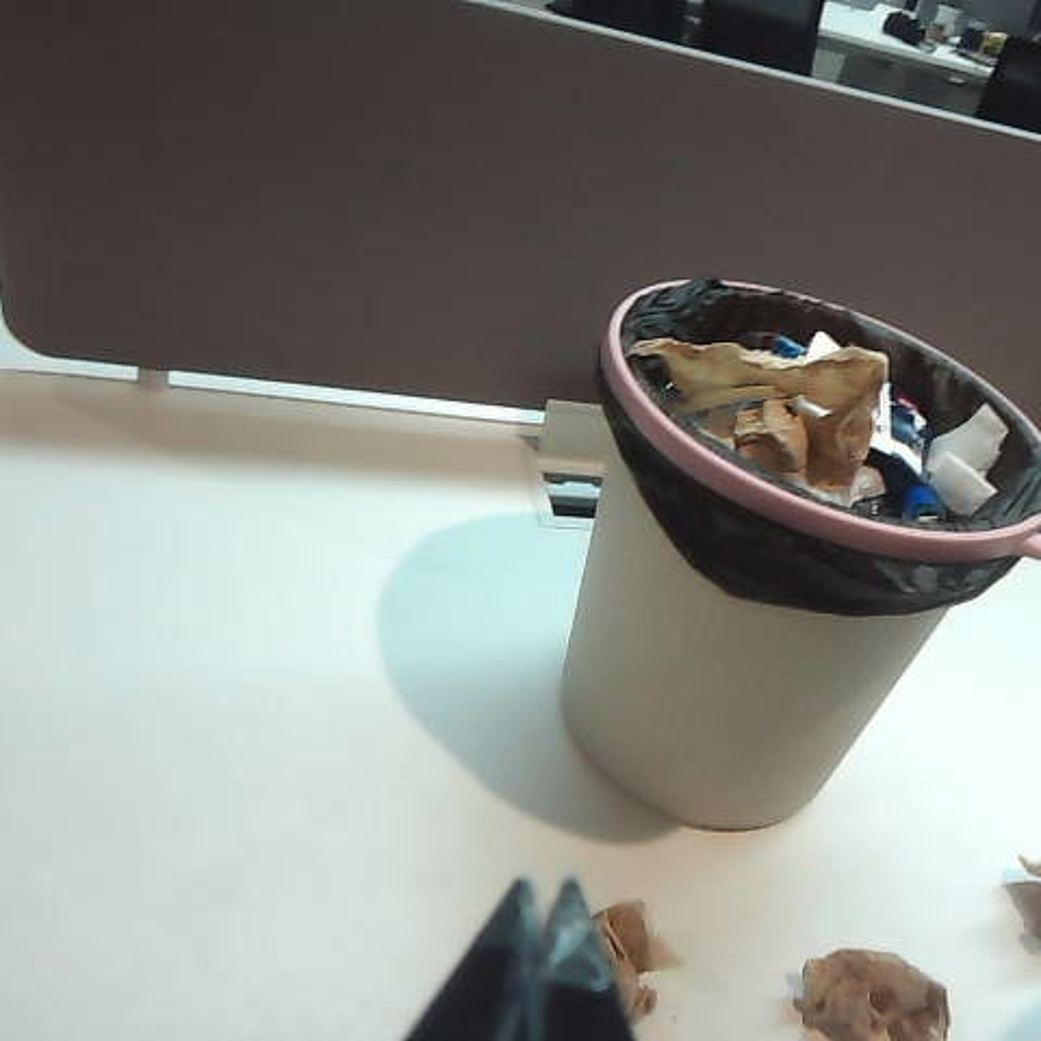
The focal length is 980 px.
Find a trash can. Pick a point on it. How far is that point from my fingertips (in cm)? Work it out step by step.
Where the fingertips would meet: at (546, 917), depth: about 9.5 cm
Trash can: at (751, 617), depth: about 48.2 cm
Ahead = object depth - fingertip depth = 48.2 - 9.5 = 38.7 cm
Right of the fingertips: about 6.2 cm
Down from the fingertips: about 0.8 cm
Straight-line distance = sqrt(ahead^2 + right^2 + down^2) = sqrt(38.7^2 + 6.2^2 + 0.8^2) = 39.2 cm
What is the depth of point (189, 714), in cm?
56.8
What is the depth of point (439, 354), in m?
0.834
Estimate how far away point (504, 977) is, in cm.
8.2
